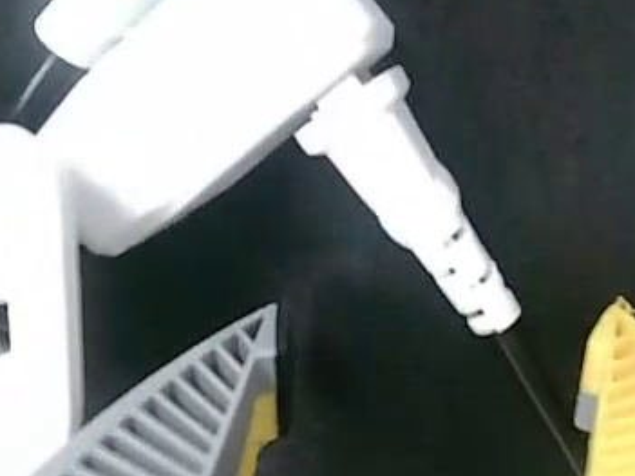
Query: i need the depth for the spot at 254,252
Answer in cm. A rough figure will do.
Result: I'd estimate 13 cm.
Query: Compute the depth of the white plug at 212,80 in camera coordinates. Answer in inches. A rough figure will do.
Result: The camera is 4 in from the white plug at 212,80.
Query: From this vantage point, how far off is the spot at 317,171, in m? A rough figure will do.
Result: The depth is 0.13 m.
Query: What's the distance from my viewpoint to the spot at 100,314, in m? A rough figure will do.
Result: I'd say 0.14 m.
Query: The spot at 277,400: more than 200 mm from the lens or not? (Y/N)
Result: N
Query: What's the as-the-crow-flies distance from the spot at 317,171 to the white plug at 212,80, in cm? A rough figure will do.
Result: Somewhere around 3 cm.
